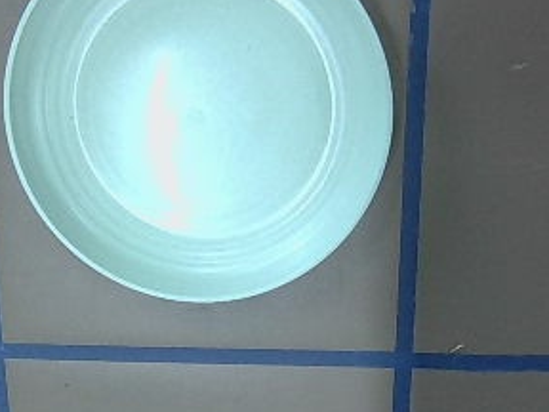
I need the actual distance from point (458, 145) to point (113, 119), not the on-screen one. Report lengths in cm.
Roughly 18.3 cm in a straight line.
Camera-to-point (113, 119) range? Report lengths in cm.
Looks like 47.4 cm.
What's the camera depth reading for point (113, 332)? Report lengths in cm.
Approximately 51.3 cm.
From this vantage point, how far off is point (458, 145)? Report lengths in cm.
Close to 47.3 cm.
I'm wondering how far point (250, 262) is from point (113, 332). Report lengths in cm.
roughly 9.6 cm
